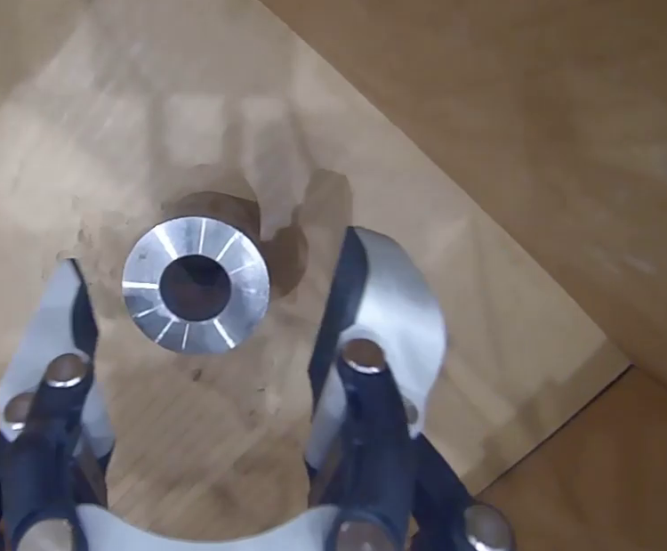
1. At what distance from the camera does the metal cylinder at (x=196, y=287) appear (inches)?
4.4 inches.
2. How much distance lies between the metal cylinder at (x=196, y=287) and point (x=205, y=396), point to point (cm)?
7.6 centimeters.
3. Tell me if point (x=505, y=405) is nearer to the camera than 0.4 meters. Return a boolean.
True
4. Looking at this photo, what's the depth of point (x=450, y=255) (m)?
0.171 meters.
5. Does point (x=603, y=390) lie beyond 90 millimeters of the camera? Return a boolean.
True
